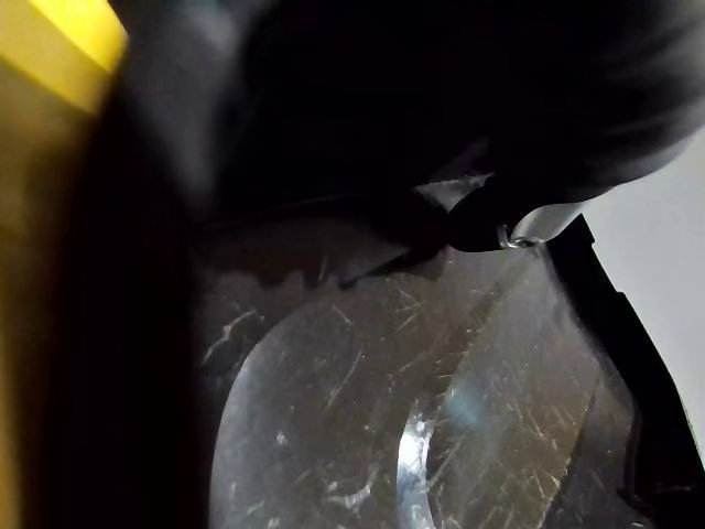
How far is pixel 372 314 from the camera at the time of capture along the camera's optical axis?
107 millimetres

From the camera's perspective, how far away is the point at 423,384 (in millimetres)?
112

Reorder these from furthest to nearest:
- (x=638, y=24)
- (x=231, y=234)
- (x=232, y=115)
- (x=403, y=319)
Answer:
(x=403, y=319), (x=231, y=234), (x=232, y=115), (x=638, y=24)

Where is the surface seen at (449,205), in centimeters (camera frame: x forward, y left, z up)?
(11.1, -3.0, 2.3)

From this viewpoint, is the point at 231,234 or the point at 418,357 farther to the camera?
the point at 418,357

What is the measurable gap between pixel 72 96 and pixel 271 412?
7.9 cm

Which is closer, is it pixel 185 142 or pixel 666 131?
pixel 666 131

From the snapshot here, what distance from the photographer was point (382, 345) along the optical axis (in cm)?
10.7

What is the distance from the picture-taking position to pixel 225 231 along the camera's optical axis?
0.288 feet

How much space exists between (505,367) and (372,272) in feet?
0.273

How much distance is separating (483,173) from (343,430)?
77 mm

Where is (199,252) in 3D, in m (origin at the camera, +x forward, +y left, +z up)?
(0.084, 0.041, 0.006)

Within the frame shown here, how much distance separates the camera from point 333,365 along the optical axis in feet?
0.318

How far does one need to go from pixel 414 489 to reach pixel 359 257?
0.073 m

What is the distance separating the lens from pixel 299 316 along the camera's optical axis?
0.094 metres

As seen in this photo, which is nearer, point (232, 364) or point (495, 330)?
point (232, 364)

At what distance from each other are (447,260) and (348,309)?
51 millimetres

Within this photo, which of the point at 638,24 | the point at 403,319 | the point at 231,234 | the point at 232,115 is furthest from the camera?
the point at 403,319

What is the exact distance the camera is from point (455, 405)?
4.84 inches

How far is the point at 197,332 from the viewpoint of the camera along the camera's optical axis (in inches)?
3.19

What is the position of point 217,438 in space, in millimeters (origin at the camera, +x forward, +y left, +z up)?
(77, 33, -38)

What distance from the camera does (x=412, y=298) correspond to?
4.59 inches

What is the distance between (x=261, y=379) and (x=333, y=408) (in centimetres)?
2.2
